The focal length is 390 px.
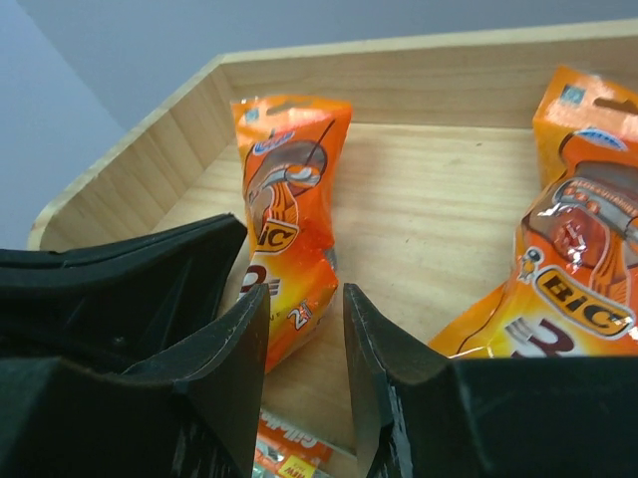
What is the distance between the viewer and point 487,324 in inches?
4.85

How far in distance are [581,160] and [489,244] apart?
0.049 metres

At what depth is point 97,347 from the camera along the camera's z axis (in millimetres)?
138

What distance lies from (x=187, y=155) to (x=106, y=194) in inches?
2.54

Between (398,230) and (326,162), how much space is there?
0.164 ft

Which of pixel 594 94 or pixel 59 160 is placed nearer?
pixel 594 94

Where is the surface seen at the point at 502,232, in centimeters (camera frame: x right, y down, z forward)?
(8.4, -0.4, 18.0)

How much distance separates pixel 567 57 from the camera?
18.1cm

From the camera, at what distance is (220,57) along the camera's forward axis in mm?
291

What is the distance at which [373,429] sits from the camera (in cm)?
6.7

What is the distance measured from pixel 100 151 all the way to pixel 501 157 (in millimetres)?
692

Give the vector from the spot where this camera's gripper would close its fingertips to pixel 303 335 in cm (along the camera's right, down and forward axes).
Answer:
(-0.1, 1.8, 1.0)

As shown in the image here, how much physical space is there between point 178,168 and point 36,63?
0.504 m

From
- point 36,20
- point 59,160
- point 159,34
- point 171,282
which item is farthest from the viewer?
point 59,160

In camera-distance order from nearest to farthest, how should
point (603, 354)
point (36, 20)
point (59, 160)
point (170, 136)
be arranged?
point (603, 354) < point (170, 136) < point (36, 20) < point (59, 160)

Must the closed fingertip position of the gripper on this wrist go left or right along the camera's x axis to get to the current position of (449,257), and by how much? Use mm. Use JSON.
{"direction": "right", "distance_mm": 65}

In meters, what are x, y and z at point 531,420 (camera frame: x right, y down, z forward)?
(0.017, 0.014, 0.031)

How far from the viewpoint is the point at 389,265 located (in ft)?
0.613

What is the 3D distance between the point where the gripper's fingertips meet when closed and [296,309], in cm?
0.9

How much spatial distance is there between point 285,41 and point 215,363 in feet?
1.310

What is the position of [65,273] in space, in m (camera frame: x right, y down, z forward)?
(-0.091, 0.011, 0.137)

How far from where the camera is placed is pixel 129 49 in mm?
522

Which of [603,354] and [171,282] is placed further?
[171,282]

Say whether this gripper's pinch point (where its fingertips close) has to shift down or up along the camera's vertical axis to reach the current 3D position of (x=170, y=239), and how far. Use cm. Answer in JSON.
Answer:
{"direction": "up", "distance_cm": 2.0}

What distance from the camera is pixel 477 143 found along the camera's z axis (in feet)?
0.731

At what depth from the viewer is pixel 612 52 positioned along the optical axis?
17.2 cm

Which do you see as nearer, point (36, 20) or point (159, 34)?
point (159, 34)
